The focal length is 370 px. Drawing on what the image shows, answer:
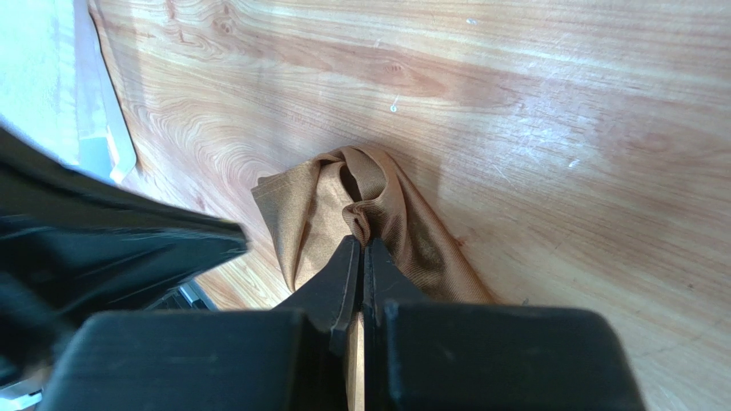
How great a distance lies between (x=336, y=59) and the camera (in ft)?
0.559

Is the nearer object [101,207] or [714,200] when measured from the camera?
[714,200]

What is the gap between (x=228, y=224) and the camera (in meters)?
0.188

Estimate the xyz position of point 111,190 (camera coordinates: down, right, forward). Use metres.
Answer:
(-0.006, -0.108, 0.158)

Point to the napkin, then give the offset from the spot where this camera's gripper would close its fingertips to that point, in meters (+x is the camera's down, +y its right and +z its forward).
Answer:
(300,206), offset (-0.016, -0.030, 0.038)

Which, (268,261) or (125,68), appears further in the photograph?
(125,68)

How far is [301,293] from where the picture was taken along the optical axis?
8.9 cm

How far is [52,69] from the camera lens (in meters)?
0.368

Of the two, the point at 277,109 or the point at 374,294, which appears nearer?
the point at 374,294

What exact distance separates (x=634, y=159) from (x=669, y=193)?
0.47 inches

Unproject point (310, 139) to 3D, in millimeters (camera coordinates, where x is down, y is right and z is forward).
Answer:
(-35, -27, 199)

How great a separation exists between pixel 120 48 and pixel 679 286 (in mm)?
498

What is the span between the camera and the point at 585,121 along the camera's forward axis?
10.5cm

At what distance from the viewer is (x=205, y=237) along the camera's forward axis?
17.7 centimetres

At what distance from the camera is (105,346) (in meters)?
0.032

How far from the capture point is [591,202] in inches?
4.30

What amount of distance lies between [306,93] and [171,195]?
0.281m

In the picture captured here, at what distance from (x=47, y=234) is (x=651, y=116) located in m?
0.202
